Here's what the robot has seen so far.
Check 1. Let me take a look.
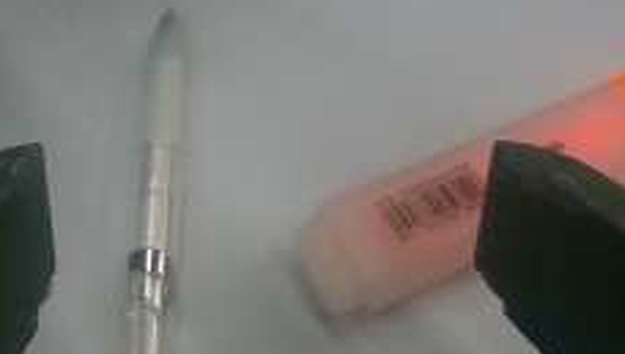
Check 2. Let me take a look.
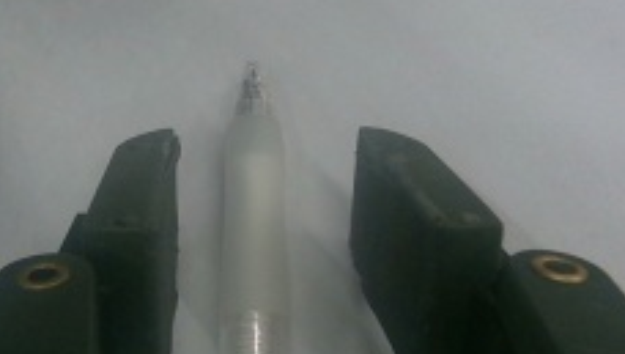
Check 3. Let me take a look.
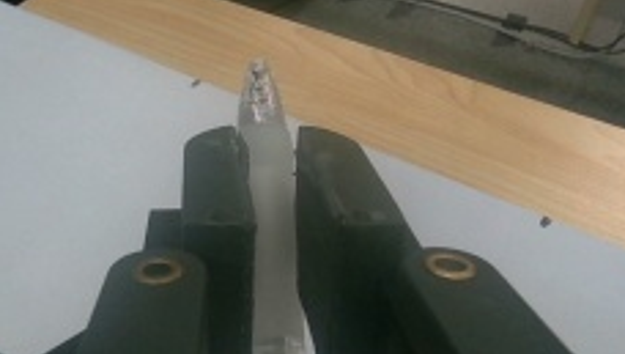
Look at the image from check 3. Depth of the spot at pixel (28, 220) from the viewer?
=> Along the camera's viewing axis, the spot at pixel (28, 220) is 28.1 cm out.
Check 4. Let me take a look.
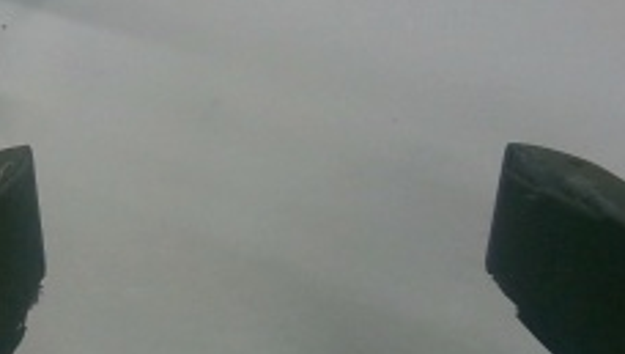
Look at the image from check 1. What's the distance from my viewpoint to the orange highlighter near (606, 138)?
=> The camera sees the orange highlighter near (606, 138) at a depth of 13.8 cm.
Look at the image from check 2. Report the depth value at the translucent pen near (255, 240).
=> Seen from the camera, the translucent pen near (255, 240) lies at a depth of 10.6 cm.
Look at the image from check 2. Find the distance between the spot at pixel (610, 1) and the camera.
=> The spot at pixel (610, 1) lies at roughly 14.3 cm from the camera.
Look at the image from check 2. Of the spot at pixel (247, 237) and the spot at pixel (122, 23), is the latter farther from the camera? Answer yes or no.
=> yes
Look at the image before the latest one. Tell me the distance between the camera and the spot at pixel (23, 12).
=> Measured from the camera, the spot at pixel (23, 12) is 39.6 cm away.
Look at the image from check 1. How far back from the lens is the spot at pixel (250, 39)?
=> The camera is separated from the spot at pixel (250, 39) by 17.7 cm.
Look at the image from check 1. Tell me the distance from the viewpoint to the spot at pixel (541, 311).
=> The depth at the spot at pixel (541, 311) is 8.9 cm.
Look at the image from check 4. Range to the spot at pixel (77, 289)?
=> The camera sees the spot at pixel (77, 289) at a depth of 13.7 cm.
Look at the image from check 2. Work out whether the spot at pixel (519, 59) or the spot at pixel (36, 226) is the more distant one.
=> Checking the spot at pixel (519, 59) against the spot at pixel (36, 226), the farther from the camera turns out to be the spot at pixel (519, 59).
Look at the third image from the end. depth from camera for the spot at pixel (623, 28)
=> The spot at pixel (623, 28) is at a depth of 13.9 cm.
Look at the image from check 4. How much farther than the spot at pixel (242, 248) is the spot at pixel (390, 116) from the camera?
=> Subtracting the depth of the spot at pixel (242, 248) from that of the spot at pixel (390, 116) gives 2.3 cm.
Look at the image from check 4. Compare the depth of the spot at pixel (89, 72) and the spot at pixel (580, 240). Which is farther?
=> Seen from the camera, of the spot at pixel (89, 72) and the spot at pixel (580, 240) the further one is the spot at pixel (89, 72).
